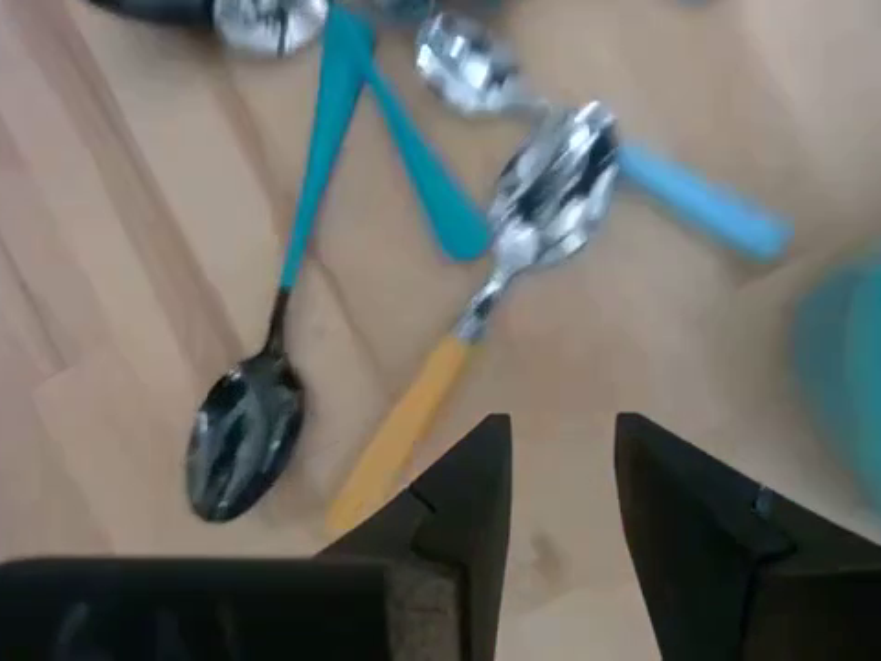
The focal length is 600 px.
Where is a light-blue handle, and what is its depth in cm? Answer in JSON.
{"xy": [711, 210], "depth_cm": 22.4}
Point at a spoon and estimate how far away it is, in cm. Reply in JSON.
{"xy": [557, 184], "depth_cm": 21.2}
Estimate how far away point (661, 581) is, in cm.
8.4
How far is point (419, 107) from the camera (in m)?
0.235
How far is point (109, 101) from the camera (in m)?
0.243
